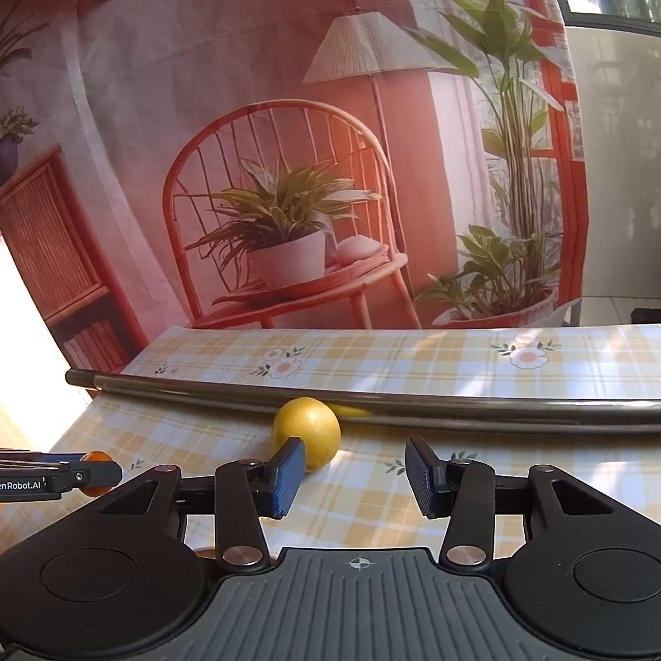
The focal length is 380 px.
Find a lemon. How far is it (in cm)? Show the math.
Location: (306, 418)
Endpoints: (277, 411), (336, 450)
Apparent span = sqrt((336 - 277)^2 + (450 - 411)^2) = 71 px
Real span ≈ 5.5 cm
Distance = focal length * real span / apparent span = 380 * 5.5 / 71 = 29.4 cm
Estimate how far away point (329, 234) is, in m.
0.66
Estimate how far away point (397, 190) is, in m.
0.65
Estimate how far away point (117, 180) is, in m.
0.50
